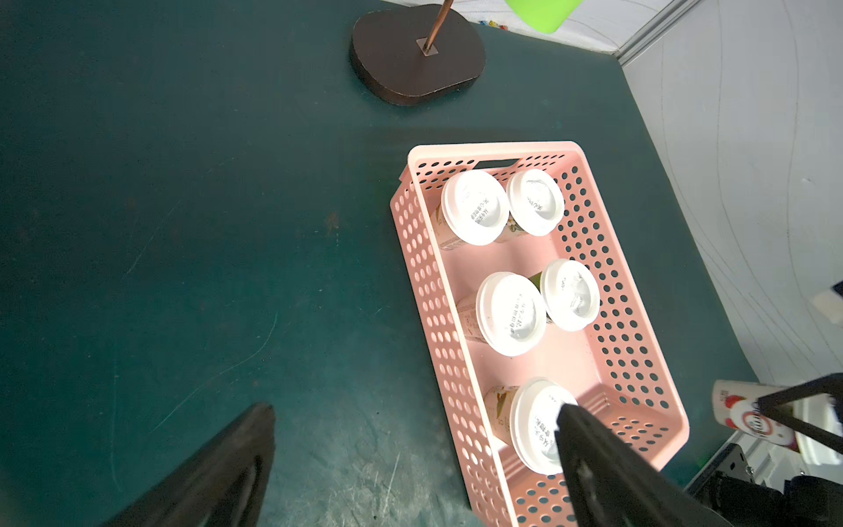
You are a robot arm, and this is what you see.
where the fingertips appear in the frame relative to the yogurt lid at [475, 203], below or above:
Below
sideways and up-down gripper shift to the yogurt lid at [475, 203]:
5.7 cm to the right and 0.0 cm up
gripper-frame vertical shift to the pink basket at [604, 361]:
20.2 cm down
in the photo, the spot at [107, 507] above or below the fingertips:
Below
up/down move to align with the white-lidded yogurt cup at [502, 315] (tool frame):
8.0 cm down
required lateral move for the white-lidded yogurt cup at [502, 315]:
Right
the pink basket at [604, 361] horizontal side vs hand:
Right
